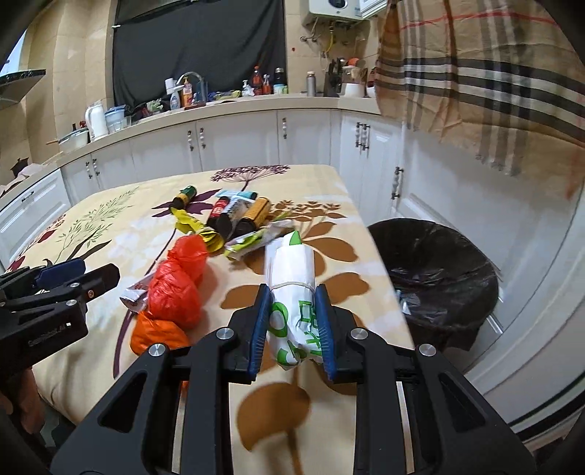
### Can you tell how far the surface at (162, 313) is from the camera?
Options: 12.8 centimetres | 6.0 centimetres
12.8 centimetres

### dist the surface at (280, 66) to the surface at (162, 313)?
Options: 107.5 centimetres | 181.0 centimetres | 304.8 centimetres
181.0 centimetres

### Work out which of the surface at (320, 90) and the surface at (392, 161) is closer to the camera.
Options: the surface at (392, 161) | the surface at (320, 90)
the surface at (392, 161)

